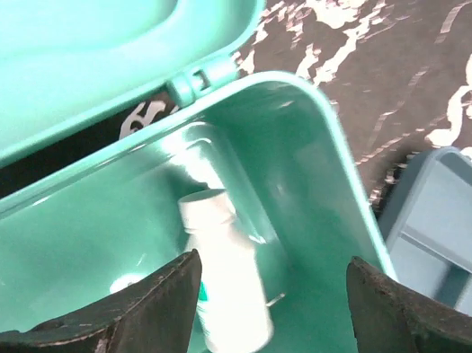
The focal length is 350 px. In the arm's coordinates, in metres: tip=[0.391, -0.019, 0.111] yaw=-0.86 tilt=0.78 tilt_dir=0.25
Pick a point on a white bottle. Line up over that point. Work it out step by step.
White bottle: at (224, 279)
Where the gripper would land: (232, 232)
Gap right in the image: about -0.007 m
Gap up in the image: about -0.026 m
Image right, in the arm's axes = (cos(yaw), sin(yaw)) = (cos(-0.86), sin(-0.86)) = (0.652, -0.758)
Image up, in the arm's axes = (-sin(yaw), cos(yaw)) = (0.758, 0.652)
Move = gap right * image right + gap up * image up = -0.007 * (0.652, -0.758) + (-0.026) * (0.758, 0.652) = (-0.024, -0.012) m
Target = tip + move = (0.391, -0.019) + (-0.024, -0.012) = (0.367, -0.031) m
Length of the move = sqrt((-0.024)^2 + (-0.012)^2) = 0.027 m
Already lined up (within 0.02 m)? 0.027 >= 0.02, so no
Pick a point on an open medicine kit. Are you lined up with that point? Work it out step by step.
Open medicine kit: at (345, 172)
Where the gripper would land: (232, 232)
Gap right in the image: about 0.021 m
Gap up in the image: about 0.038 m
Image right, in the arm's axes = (cos(yaw), sin(yaw)) = (cos(-0.86), sin(-0.86)) = (0.652, -0.758)
Image up, in the arm's axes = (-sin(yaw), cos(yaw)) = (0.758, 0.652)
Move = gap right * image right + gap up * image up = 0.021 * (0.652, -0.758) + 0.038 * (0.758, 0.652) = (0.042, 0.009) m
Target = tip + move = (0.391, -0.019) + (0.042, 0.009) = (0.433, -0.010) m
Length of the move = sqrt(0.042^2 + 0.009^2) = 0.043 m
Lined up (within 0.02 m)? 0.043 >= 0.02, so no
